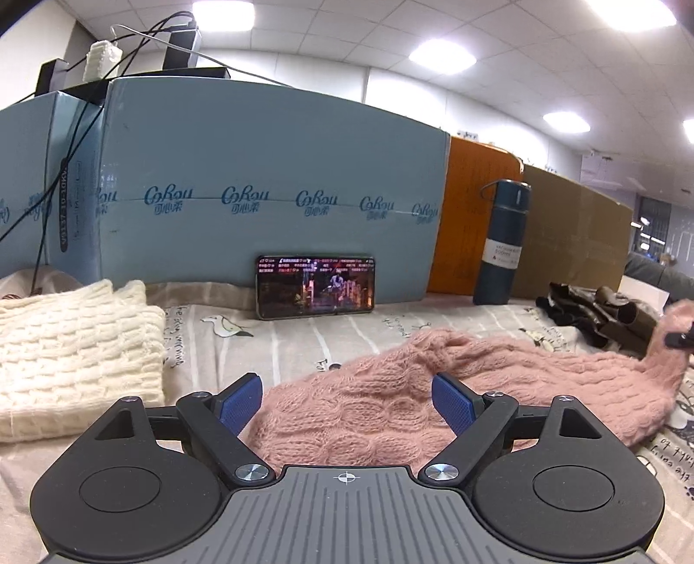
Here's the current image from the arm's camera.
### Need depth of the spot at pixel (106, 350) from the camera. Report lengths in m. Digits only.
0.17

### Compare the depth of the spot at pixel (400, 77) and the spot at pixel (541, 313). Which is farther?
spot at pixel (400, 77)

### What is the depth value of the spot at pixel (427, 39) (m)? Digits only.
2.28

### What distance is the spot at pixel (243, 280) from the camera at (m)? Digits only.
0.35

### i need the depth for the spot at pixel (523, 72)
Report lengths in m. Digits only.
2.42

### Range to the spot at pixel (291, 26) (m)? Digits only.
2.26

